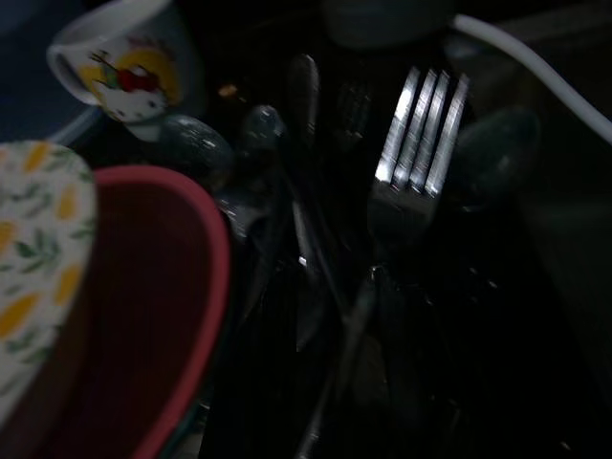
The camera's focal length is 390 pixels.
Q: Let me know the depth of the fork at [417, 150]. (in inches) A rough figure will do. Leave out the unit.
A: 5
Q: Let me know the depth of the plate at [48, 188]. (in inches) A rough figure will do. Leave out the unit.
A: 7
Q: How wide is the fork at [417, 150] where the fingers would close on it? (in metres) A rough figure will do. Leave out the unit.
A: 0.02
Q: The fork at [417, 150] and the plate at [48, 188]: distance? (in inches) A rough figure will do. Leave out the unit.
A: 6
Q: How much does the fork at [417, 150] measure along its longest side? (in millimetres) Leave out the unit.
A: 70
